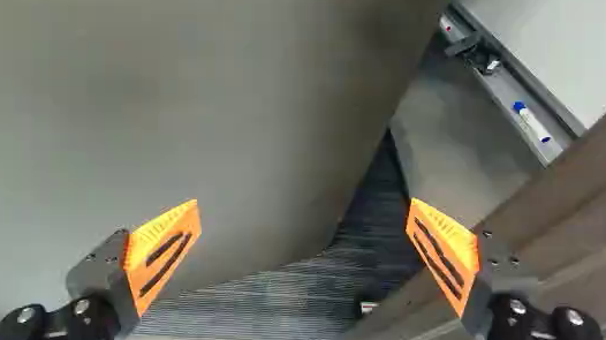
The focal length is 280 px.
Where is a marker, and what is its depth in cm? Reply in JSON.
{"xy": [517, 106], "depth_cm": 63.5}
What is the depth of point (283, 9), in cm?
33.8
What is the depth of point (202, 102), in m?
0.396
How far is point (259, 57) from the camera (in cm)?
37.4
